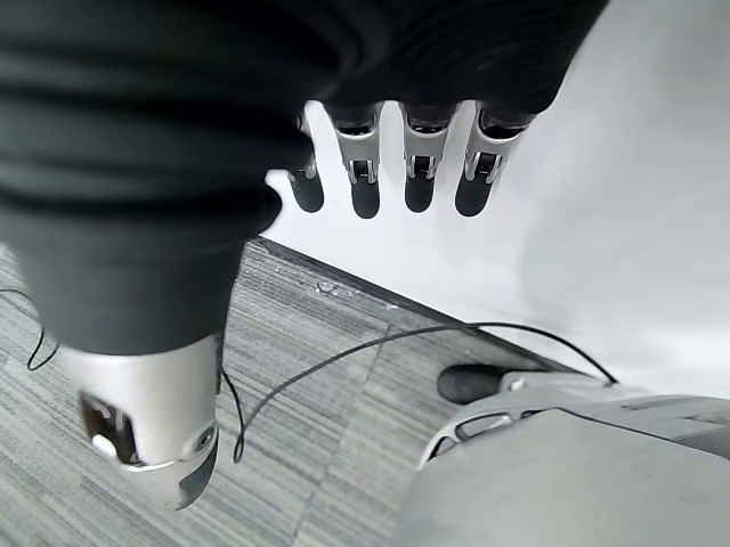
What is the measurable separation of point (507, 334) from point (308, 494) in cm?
42.8

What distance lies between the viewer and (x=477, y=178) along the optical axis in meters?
0.158

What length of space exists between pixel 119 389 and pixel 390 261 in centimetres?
47.7

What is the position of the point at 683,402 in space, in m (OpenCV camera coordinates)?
(0.213, 0.072, 0.225)

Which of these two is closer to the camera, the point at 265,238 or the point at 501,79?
the point at 501,79

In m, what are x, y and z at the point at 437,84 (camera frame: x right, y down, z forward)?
(0.018, -0.041, 0.073)

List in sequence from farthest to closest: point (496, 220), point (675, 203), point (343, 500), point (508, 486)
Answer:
point (343, 500)
point (496, 220)
point (675, 203)
point (508, 486)

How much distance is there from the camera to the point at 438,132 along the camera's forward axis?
13.7 centimetres

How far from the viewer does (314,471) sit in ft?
2.055

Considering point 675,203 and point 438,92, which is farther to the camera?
point 675,203

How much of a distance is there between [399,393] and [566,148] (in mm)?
467

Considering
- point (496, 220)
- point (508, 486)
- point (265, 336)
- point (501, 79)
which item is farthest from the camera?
point (265, 336)

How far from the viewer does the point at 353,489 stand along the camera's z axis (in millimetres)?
605

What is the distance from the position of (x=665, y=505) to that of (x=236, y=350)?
0.659m

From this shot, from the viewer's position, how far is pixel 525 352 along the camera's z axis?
58.1 cm

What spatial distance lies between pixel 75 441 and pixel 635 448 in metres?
0.969

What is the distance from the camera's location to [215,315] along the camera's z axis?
3.00 inches

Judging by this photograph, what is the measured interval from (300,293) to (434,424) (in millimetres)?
334

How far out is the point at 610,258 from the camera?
1.018ft

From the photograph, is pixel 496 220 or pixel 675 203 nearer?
pixel 675 203

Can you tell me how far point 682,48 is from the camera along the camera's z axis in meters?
0.164

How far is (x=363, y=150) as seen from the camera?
0.149m

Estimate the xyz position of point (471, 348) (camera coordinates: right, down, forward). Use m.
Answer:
(0.209, 0.099, 0.602)
